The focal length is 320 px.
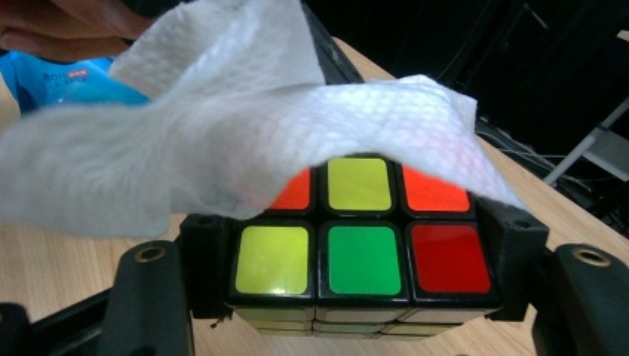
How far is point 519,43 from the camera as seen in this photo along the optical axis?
1.72 meters

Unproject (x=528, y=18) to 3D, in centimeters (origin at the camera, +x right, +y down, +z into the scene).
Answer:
(99.2, -73.8, 146.8)

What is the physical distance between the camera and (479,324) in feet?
0.77

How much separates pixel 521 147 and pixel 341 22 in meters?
1.24

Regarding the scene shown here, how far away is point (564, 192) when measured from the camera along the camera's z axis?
5.460ft

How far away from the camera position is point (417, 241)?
76mm

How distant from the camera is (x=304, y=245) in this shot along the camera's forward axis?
76 millimetres

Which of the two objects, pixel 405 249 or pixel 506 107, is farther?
pixel 506 107

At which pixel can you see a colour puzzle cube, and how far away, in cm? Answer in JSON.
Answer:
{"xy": [356, 241], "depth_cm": 7.6}

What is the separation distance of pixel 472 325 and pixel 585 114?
1.97 m

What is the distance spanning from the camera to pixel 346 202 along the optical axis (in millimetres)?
82

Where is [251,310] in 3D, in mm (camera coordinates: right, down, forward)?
(-14, 30, 73)

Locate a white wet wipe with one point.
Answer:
(223, 126)

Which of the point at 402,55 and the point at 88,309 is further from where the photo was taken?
the point at 402,55

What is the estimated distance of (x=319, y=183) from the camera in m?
0.09

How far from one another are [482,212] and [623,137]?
218.4 cm

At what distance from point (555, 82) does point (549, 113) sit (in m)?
0.17

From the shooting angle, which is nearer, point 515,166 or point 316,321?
point 316,321

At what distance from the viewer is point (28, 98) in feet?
0.79
